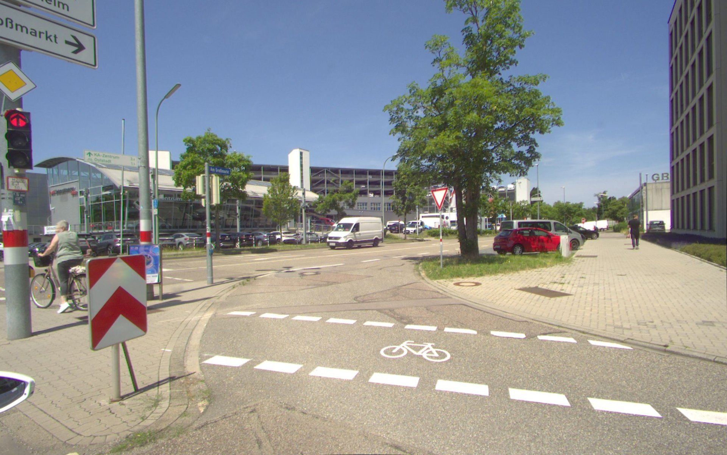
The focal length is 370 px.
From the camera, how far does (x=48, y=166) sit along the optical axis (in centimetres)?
5369

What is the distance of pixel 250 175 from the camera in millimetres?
27355

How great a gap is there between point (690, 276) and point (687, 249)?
858 cm

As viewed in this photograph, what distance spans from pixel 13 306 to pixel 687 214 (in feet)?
150

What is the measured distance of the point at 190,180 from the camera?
85.3 feet

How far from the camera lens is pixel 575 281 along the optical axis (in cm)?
1017

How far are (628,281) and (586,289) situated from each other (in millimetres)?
1901

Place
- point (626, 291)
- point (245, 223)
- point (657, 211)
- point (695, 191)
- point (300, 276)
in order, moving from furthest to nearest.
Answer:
point (657, 211)
point (245, 223)
point (695, 191)
point (300, 276)
point (626, 291)

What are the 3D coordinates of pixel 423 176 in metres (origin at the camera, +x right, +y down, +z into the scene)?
(2.32, -2.18, 14.55)

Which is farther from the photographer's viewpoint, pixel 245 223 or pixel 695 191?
pixel 245 223

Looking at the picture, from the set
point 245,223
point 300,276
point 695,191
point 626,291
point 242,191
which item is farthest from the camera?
point 245,223

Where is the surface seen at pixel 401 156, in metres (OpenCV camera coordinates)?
(1.76, -3.53, 17.57)

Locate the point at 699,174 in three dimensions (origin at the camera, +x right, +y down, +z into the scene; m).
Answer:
(27.05, -4.68, 30.01)

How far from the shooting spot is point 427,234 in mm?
58344

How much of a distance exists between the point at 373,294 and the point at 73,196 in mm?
54831

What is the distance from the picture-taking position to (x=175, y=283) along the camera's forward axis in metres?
11.2

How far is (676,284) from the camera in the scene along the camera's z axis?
9261 millimetres

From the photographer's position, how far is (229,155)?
80.6 feet

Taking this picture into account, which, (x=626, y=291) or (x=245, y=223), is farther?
(x=245, y=223)

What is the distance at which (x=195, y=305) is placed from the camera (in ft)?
26.1

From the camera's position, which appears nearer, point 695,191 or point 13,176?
point 695,191

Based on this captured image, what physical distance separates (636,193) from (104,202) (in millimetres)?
85188

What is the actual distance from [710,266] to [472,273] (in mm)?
7968
